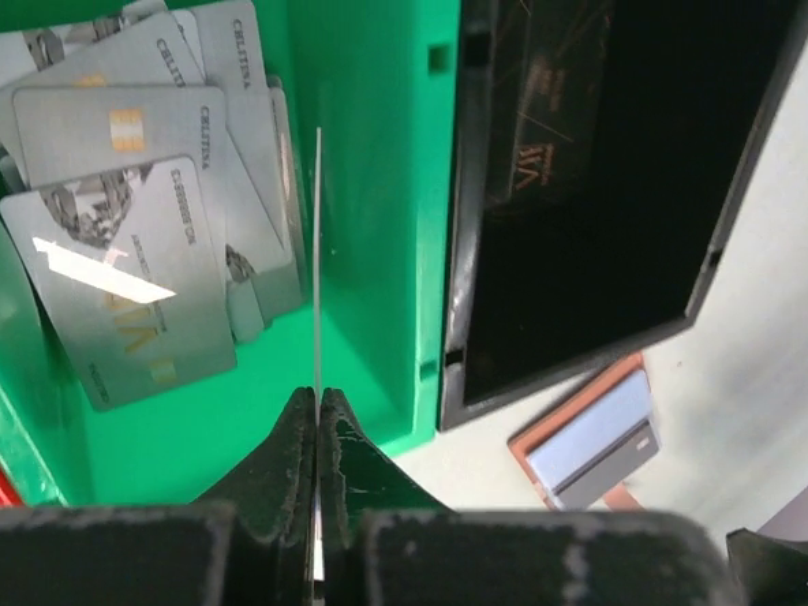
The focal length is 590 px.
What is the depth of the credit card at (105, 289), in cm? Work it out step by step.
Physical size ≈ 5.4 cm
Edges: (44, 306), (213, 260)
Size in pixels = √((213 − 44)² + (306 − 260)²) = 175 px
Depth = focal length × physical size ÷ size in pixels = 590 × 5.4 ÷ 175 = 18.2 cm
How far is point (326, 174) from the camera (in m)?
0.189
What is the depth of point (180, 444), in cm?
19.8
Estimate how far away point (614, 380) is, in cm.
37.5
